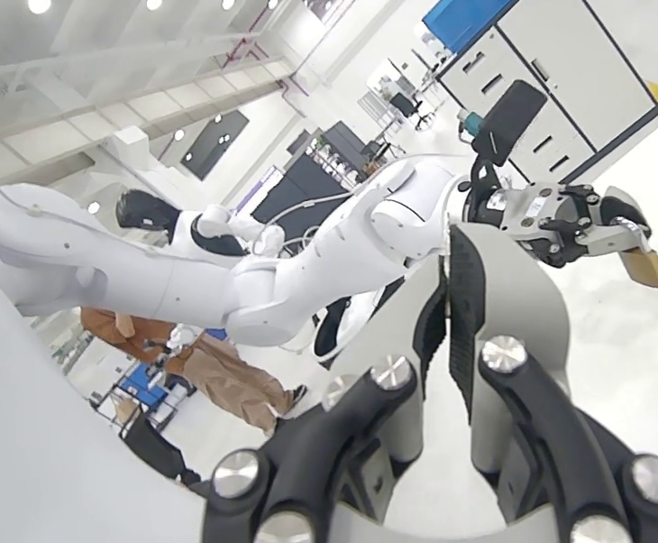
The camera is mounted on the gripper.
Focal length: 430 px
Depth to the brass padlock located at [649, 265], please. Report lengths in meters.
Answer:
around 0.32m
Give an estimate of the distance between pixel [143, 506] and the brass padlock located at [649, 265]. Report lengths in meters.
Answer:
around 0.49m
Of pixel [20, 78] and pixel [143, 506], which is a longer way from the camera?
Answer:
pixel [20, 78]
Work out which of pixel [412, 22] and pixel [15, 101] is closer to the camera.
Answer:
pixel [15, 101]
